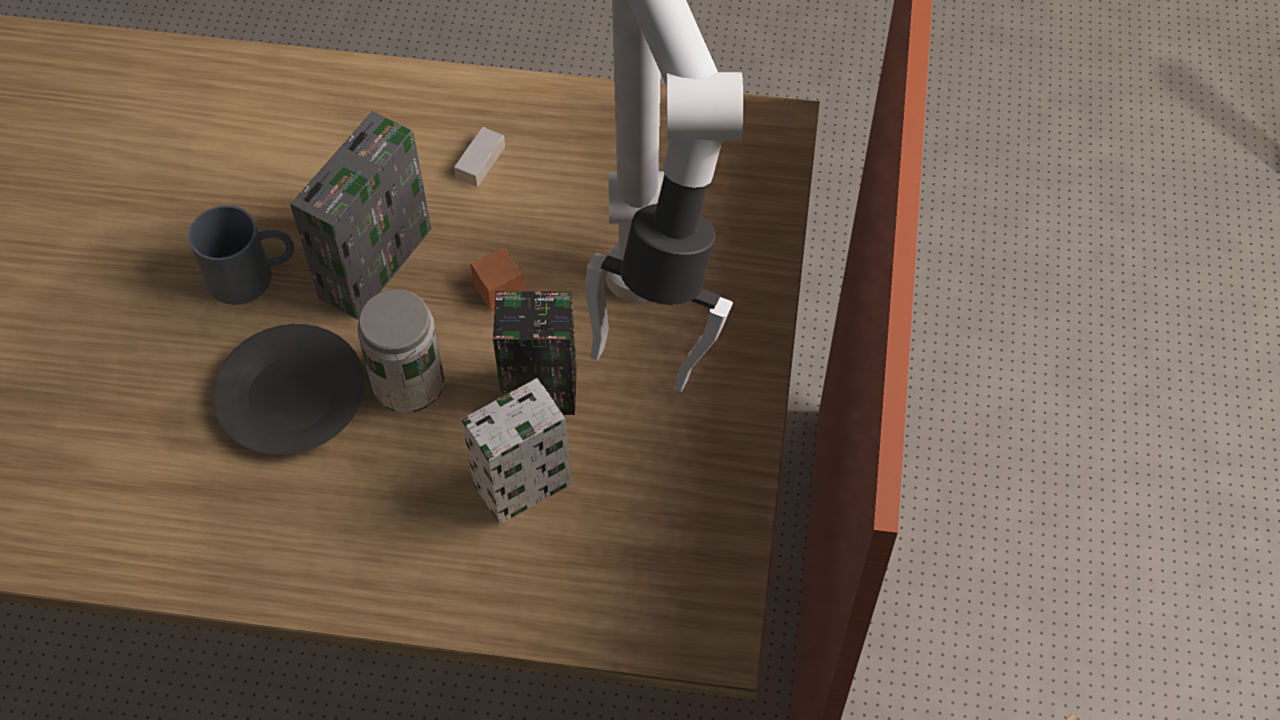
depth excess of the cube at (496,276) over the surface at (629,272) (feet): 1.5
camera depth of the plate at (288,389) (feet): 6.5
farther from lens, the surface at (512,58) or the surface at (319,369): surface at (512,58)
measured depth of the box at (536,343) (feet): 6.0
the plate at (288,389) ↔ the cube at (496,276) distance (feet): 0.9
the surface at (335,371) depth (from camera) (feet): 6.5
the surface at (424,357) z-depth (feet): 6.2
